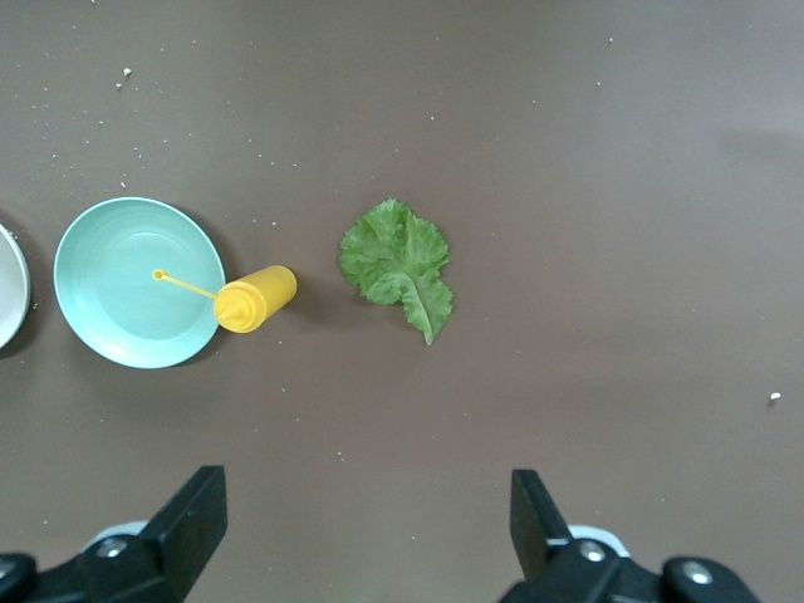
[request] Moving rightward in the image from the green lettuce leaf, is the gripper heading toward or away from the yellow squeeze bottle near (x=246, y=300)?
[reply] Away from.
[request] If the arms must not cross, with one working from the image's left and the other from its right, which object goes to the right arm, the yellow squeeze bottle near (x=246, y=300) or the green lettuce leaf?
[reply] The green lettuce leaf.
